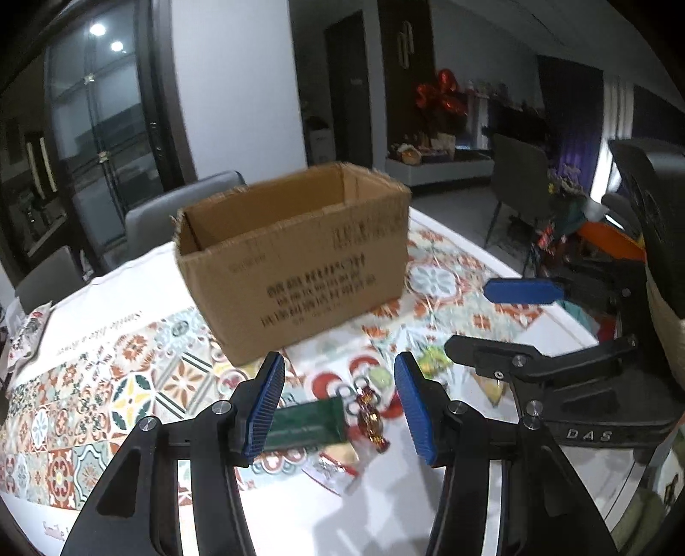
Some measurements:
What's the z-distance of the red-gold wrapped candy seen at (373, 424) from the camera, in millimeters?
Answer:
about 209 mm
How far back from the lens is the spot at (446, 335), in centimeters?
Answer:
about 29.2 cm
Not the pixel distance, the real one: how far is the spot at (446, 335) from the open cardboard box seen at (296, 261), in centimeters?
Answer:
about 19.4 cm
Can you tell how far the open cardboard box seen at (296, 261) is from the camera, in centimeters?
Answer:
about 23.0 cm
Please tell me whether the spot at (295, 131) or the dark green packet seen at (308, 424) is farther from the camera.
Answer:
the spot at (295, 131)
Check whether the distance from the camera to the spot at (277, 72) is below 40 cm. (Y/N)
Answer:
N
